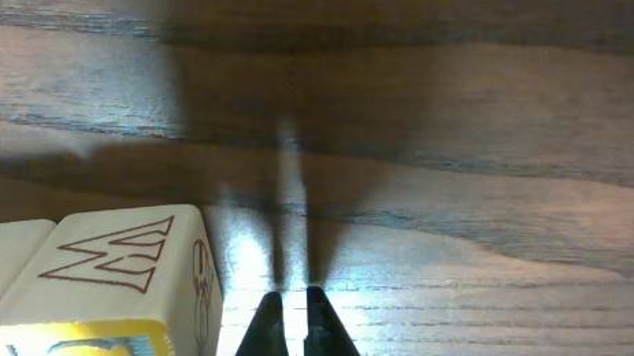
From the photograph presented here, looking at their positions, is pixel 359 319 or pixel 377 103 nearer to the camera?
pixel 377 103

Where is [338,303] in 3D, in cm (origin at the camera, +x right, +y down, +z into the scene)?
(0.5, 2.9, 10.4)

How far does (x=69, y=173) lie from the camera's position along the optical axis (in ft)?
0.28

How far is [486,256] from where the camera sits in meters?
0.10

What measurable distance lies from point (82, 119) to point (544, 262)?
0.325 ft

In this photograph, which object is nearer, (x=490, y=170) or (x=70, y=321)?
(x=70, y=321)

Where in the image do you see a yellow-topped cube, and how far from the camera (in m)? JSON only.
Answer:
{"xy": [110, 332], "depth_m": 0.066}

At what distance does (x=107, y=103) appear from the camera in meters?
0.08

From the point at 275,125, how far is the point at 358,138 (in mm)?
15

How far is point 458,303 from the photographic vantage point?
10.6 centimetres

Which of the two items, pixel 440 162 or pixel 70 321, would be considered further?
pixel 440 162

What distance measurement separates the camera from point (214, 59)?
0.07 meters

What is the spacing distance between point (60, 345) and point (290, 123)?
52 mm

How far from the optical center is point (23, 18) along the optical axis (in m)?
0.07

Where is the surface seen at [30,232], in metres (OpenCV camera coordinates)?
(-0.058, 0.011, 0.085)

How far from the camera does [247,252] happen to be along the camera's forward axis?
96mm

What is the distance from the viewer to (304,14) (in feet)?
0.24

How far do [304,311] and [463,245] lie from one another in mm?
39
